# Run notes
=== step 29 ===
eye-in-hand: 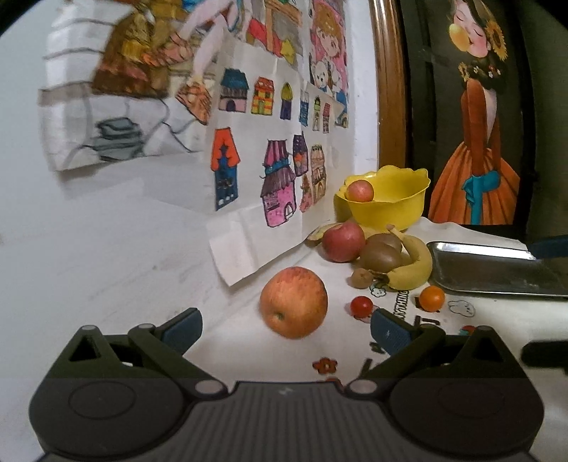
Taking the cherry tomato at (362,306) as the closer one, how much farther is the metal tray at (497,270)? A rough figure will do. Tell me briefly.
The gap is 8 centimetres.

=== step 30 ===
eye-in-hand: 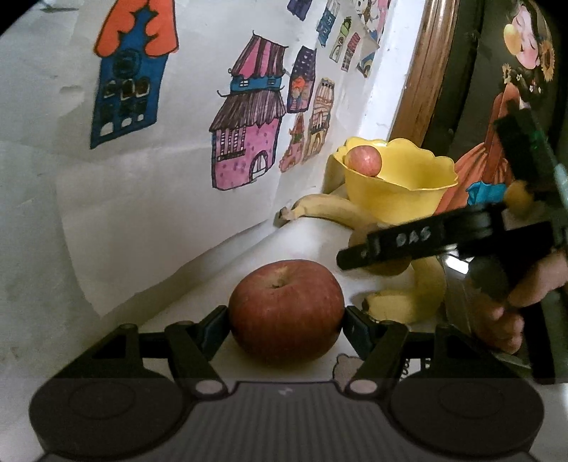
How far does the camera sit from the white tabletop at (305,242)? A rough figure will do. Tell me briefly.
It's roughly 30 centimetres from the lens.

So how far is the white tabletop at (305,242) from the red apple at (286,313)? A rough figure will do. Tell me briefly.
They're about 18 centimetres apart.

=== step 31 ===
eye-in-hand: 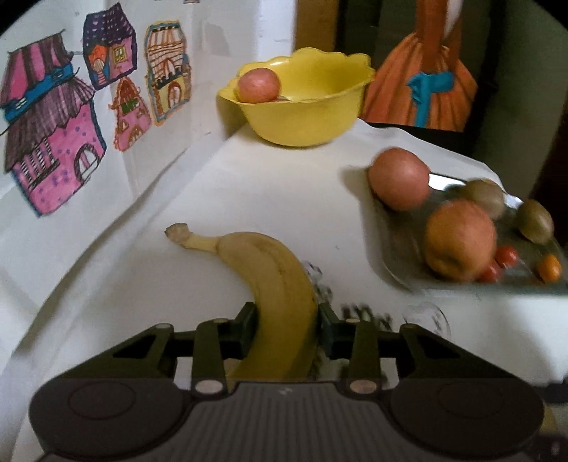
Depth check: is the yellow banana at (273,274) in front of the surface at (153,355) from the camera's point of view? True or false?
false

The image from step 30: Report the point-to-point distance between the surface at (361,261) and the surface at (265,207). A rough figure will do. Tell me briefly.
10 centimetres or so.

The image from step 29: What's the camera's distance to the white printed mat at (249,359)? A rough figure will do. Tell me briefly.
22 centimetres.

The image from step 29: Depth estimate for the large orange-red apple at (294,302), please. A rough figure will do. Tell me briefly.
23 centimetres from the camera.

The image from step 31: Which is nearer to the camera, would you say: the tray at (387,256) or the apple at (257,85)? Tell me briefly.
The tray is closer to the camera.

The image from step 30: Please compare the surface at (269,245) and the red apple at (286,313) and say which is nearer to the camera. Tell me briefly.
Pretty sure it's the red apple at (286,313).

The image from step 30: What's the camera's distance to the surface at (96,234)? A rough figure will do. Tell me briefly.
Approximately 10 centimetres.

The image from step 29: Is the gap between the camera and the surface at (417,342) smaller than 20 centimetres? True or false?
true

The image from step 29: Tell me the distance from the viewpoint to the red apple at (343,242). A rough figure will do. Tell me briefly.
Somewhere near 39 centimetres.

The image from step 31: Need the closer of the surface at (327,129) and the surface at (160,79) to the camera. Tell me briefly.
The surface at (160,79) is closer to the camera.

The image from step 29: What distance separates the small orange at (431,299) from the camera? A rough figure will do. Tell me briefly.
28 centimetres from the camera.

